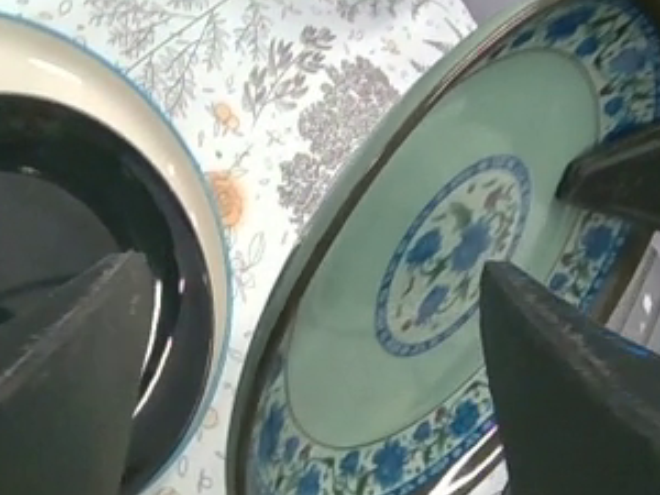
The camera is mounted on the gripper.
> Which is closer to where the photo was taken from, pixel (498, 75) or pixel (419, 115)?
pixel (419, 115)
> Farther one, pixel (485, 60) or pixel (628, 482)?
pixel (485, 60)
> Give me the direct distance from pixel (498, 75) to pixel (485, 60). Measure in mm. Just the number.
13
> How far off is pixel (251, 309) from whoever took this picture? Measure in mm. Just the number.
435
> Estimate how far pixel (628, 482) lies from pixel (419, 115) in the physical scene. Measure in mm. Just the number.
77
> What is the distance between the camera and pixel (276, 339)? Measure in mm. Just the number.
148
